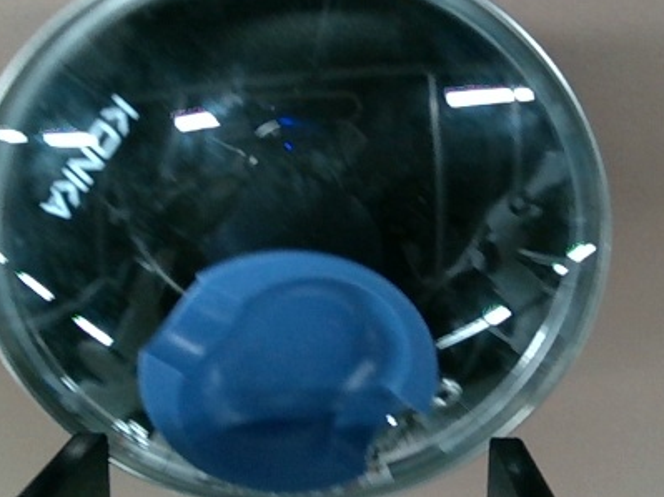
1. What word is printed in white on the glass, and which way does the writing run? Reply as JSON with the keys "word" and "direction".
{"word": "KONKA", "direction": "diagonal"}
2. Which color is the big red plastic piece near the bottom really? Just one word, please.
Blue
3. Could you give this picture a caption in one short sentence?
A round, shiny glass object with a blue plastic piece reflects bright lights from above.
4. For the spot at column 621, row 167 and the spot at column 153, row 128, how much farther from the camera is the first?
The gap is 11.6 centimeters.
